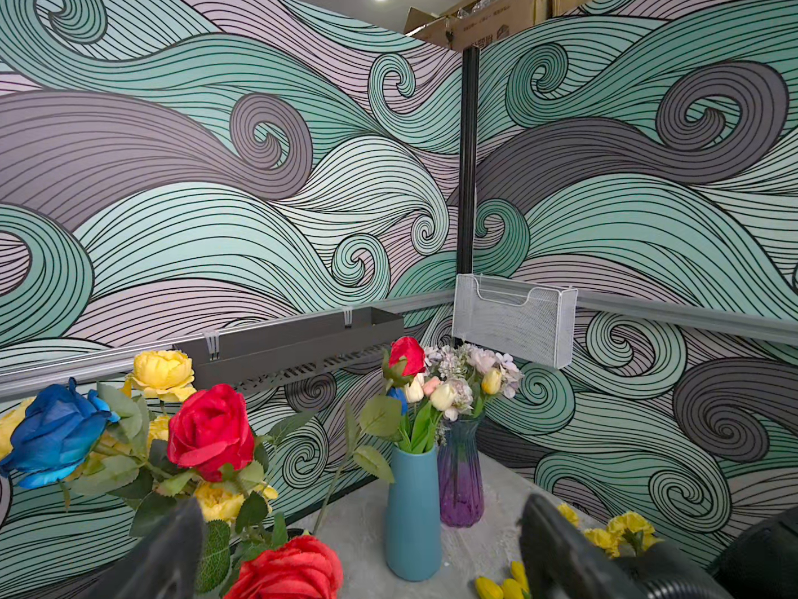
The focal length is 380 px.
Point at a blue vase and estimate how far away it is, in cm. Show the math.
Position in the image: (414, 543)
Opposite edges: (413, 454), (413, 581)
Span in pixels = 581 − 454 = 127 px
Physical span ≈ 21.0 cm
Distance = focal length × physical span / span in pixels = 380 × 21.0 / 127 = 62.8 cm
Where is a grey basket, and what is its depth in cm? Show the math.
Position in the image: (515, 317)
Opposite edges: (454, 312), (573, 330)
Span in pixels = √((573 − 454)² + (330 − 312)²) = 120 px
Physical span ≈ 26.2 cm
Distance = focal length × physical span / span in pixels = 380 × 26.2 / 120 = 83.0 cm
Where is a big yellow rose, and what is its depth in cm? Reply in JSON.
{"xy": [162, 376], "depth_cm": 35.4}
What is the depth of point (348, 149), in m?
0.783
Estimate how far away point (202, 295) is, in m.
0.659
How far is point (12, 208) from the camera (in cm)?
49.8
